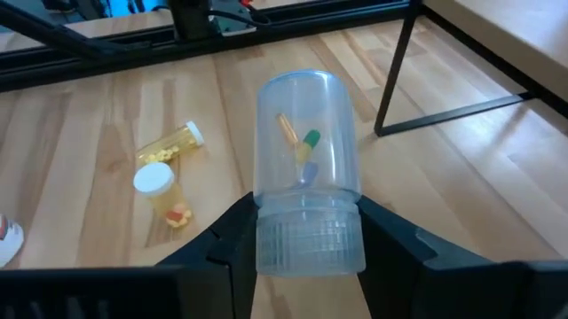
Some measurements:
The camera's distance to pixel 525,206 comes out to 240mm.
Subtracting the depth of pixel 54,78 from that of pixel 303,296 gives -190mm.
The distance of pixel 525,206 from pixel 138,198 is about 342mm.
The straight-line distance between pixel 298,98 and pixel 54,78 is 446mm.
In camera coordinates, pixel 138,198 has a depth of 266mm.
